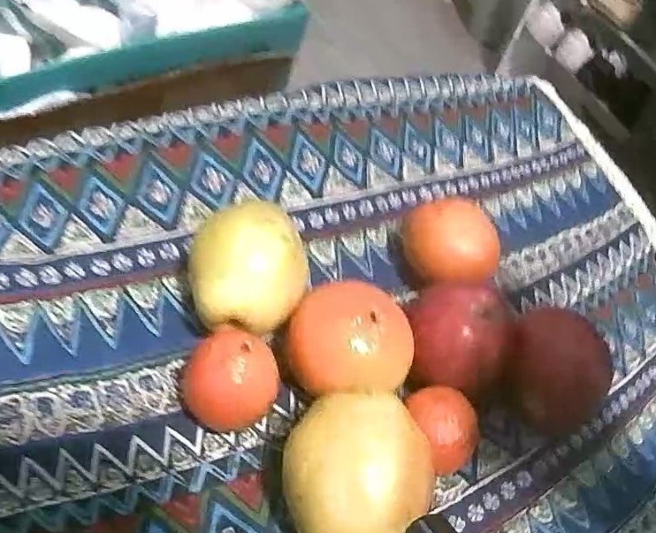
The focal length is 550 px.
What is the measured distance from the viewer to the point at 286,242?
26.9 centimetres

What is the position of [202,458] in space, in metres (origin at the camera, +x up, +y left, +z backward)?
(-0.093, 0.059, -0.246)

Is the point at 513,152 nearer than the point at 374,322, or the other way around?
the point at 374,322

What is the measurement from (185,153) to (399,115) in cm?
18.9

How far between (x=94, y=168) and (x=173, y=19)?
0.273 metres

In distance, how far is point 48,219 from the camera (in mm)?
284

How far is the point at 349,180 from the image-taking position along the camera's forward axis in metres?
0.393

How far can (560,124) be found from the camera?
0.518 meters

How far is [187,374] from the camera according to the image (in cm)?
24.1

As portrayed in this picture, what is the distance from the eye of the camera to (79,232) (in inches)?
11.39

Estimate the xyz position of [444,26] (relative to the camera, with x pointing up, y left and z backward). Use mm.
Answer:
(722, -387, -1508)

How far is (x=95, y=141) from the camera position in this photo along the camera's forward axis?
0.319 meters

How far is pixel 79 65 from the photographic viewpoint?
0.419 metres

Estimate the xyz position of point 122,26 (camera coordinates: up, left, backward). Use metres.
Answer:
(0.254, 0.190, -0.491)

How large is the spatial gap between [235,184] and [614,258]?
335 mm

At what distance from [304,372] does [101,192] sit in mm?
166

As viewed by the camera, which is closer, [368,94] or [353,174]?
[353,174]

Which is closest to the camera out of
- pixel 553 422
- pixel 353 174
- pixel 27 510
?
pixel 27 510

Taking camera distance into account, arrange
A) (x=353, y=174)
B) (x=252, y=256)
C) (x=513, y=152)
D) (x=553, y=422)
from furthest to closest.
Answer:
(x=513, y=152) → (x=353, y=174) → (x=553, y=422) → (x=252, y=256)

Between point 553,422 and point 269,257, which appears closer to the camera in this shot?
point 269,257

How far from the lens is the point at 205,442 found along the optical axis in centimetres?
25.2

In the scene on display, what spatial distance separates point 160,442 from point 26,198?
16.6 cm

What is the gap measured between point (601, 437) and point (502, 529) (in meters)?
0.118
